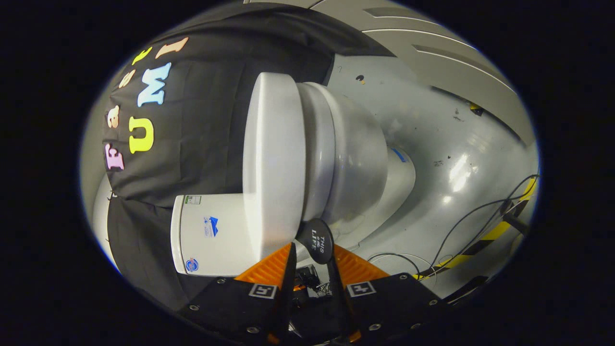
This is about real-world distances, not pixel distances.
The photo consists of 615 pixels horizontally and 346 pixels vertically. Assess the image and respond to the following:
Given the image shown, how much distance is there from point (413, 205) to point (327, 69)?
1.033m

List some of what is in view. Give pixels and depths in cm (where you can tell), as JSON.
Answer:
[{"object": "seat", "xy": [315, 143]}, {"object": "yellow-and-black striped tape", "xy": [485, 240]}, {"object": "tank", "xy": [212, 236], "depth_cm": 38.5}, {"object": "shiny grey floor", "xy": [461, 143]}]

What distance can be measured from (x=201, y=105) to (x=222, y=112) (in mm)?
165

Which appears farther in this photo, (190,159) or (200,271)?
(190,159)

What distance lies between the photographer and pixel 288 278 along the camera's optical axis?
83 millimetres

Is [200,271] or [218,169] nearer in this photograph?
[200,271]

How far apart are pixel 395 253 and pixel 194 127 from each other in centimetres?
127.0

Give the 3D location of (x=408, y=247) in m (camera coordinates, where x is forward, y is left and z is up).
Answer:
(0.387, -0.307, -0.249)

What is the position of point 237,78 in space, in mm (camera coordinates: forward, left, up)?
(662, 441, 681)

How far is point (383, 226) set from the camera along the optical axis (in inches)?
18.74

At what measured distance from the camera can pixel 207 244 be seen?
1.174 ft

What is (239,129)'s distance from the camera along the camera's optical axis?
87.8 cm

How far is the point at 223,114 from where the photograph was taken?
779 millimetres

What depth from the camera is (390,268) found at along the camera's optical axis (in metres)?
0.426

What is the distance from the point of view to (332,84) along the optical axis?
26.68 inches

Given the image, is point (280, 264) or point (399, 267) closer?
point (280, 264)

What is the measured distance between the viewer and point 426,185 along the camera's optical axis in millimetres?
359

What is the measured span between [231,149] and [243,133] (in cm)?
14.6
